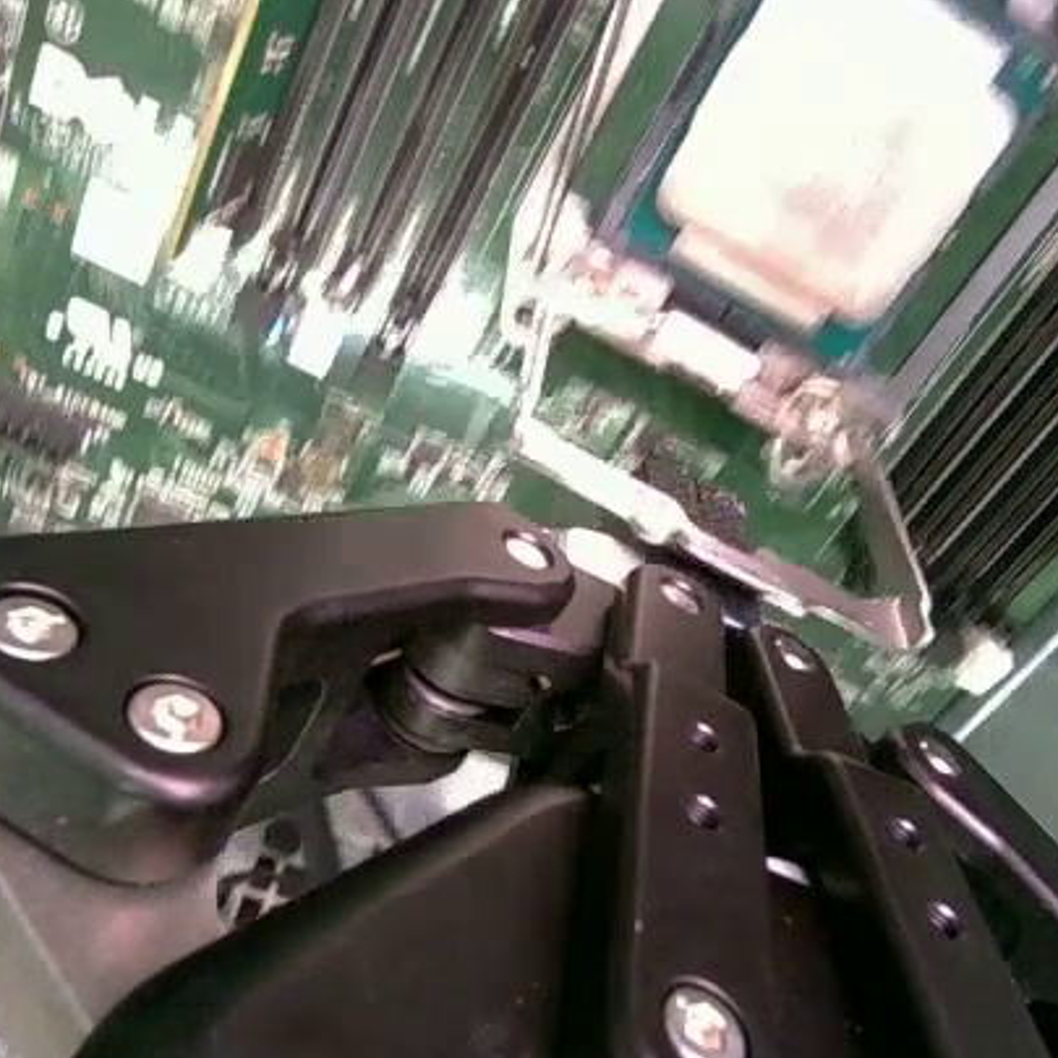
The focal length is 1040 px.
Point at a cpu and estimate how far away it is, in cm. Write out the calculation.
Location: (834, 142)
Edge pixels: (703, 46), (957, 256)
Size in pixels = √((957 - 703)² + (256 - 46)²) = 330 px
Actual size ≈ 5.3 cm
Distance = focal length · actual size / size in pixels = 1040 · 5.3 / 330 = 16.7 cm
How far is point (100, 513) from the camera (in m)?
0.203
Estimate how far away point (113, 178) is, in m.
0.167
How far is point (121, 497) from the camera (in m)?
0.200
